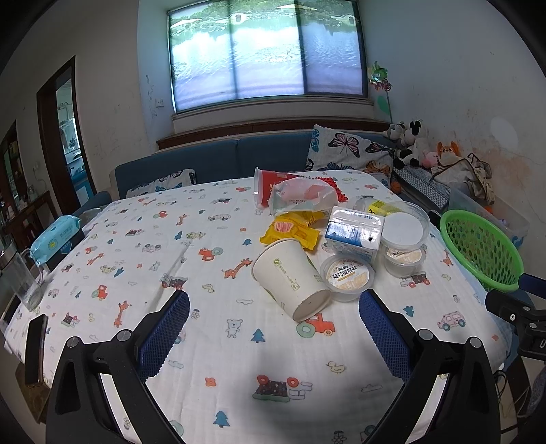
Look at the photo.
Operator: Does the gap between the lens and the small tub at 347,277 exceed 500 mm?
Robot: no
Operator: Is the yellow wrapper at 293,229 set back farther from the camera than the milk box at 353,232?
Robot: yes
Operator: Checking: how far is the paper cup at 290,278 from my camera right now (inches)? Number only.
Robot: 8.7
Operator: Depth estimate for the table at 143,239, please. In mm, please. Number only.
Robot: 419
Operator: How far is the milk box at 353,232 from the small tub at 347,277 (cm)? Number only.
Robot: 6.7
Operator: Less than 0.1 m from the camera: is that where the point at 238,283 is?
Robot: no
